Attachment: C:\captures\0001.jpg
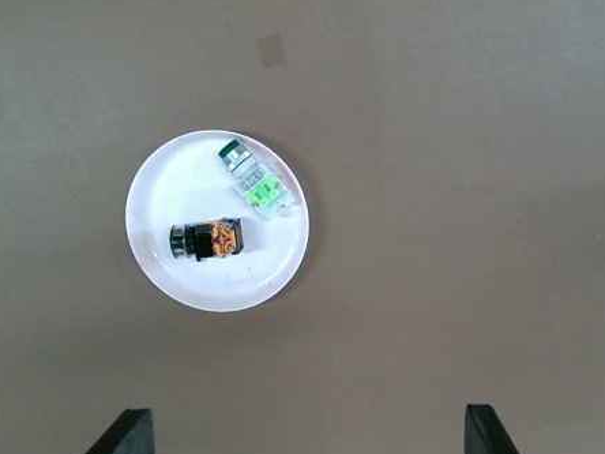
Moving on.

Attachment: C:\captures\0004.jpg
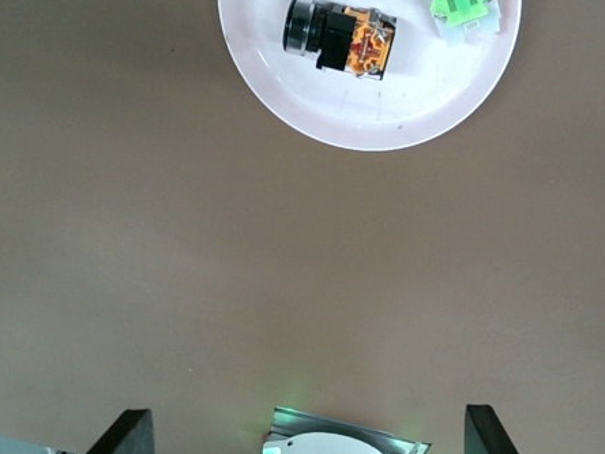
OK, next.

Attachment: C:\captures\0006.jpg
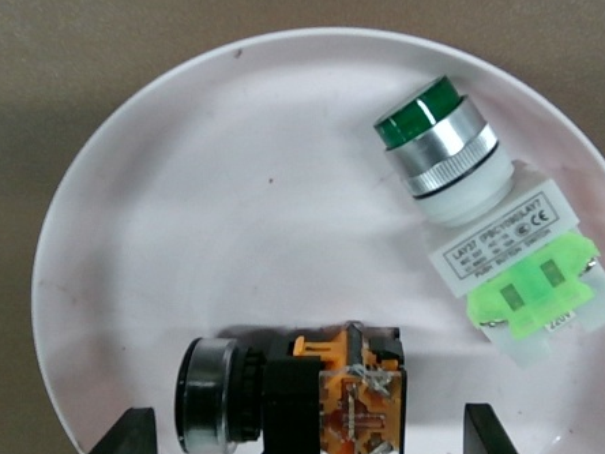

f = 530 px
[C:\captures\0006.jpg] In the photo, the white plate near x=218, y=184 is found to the left of the gripper.
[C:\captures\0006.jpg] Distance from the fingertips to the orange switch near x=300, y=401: 0.017 m.
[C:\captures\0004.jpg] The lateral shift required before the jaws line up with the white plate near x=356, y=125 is 0.017 m right.
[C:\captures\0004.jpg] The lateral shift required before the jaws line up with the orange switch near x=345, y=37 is 0.009 m right.
